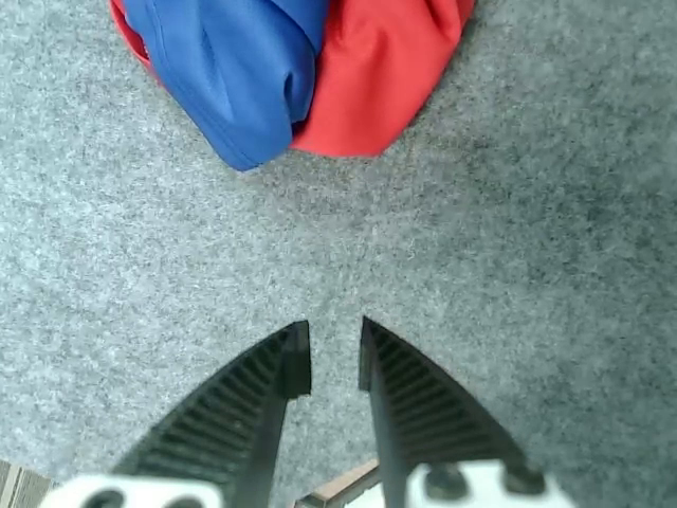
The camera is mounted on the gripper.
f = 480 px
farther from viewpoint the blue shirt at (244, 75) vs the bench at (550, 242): the bench
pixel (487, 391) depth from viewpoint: 22.9 centimeters
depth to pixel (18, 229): 24.3 centimeters
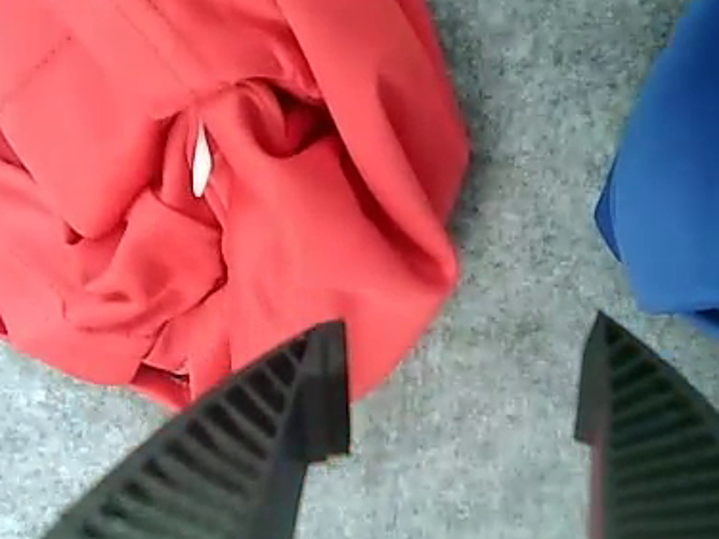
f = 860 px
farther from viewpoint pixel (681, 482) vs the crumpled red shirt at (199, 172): the crumpled red shirt at (199, 172)
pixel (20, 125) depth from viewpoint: 21.9 centimeters
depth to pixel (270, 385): 11.9 centimeters
